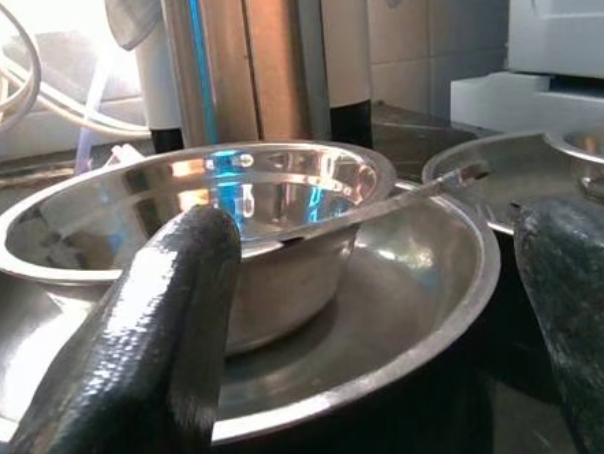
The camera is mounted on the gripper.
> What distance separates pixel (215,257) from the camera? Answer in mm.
About 78 millimeters
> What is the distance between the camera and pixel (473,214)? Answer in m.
About 0.191 meters
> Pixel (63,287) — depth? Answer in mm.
About 150 millimeters
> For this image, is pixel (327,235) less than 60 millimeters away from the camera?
No
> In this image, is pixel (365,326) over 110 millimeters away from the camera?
Yes
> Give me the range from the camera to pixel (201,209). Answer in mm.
About 89 millimeters
